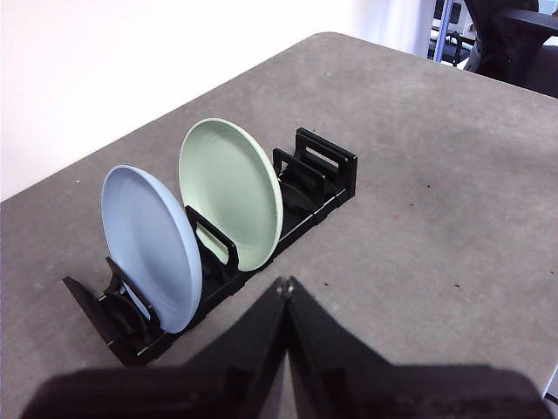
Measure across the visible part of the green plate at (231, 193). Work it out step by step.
Real size ≈ 18.9 cm
Edges: (186, 133), (278, 241)
Apparent size = √((278 − 186)² + (241 − 133)²) = 142 px
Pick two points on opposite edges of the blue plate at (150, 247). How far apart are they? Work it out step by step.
Real size ≈ 19.2 cm
Edges: (117, 167), (187, 325)
Apparent size = √((187 − 117)² + (325 − 167)²) = 173 px
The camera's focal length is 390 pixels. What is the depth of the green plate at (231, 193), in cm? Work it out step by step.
Distance from the camera = focal length × real size ÷ apparent size = 390 × 18.9 ÷ 142 = 51.9 cm
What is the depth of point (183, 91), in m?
0.826
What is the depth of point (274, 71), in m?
0.920
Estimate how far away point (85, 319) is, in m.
0.506
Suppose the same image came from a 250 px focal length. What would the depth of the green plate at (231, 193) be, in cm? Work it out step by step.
Distance from the camera = focal length × real size ÷ apparent size = 250 × 18.9 ÷ 142 = 33.3 cm
